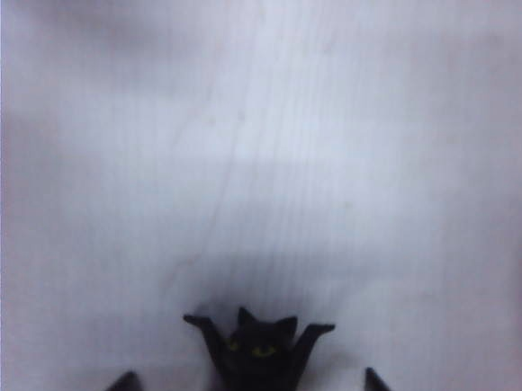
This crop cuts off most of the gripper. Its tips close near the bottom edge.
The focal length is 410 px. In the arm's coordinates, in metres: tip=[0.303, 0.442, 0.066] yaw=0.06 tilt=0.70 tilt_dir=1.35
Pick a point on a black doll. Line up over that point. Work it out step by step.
Black doll: at (256, 360)
Where the gripper would land: (249, 362)
Error right in the picture ≈ 0.002 m
Error up in the picture ≈ 0.001 m
Picture right, in the arm's axes = (cos(yaw), sin(yaw)) = (cos(0.06), sin(0.06)) = (0.998, 0.060)
Picture up, in the arm's axes = (-sin(yaw), cos(yaw)) = (-0.060, 0.998)
Move = error right * picture right + error up * picture up = 0.002 * (0.998, 0.060) + 0.001 * (-0.060, 0.998) = (0.002, 0.001) m
Goal = tip + move = (0.303, 0.442) + (0.002, 0.001) = (0.305, 0.443) m
Length of the move = sqrt(0.002^2 + 0.001^2) = 0.002 m
Already lined up (within 0.02 m)? 0.002 < 0.02, so yes
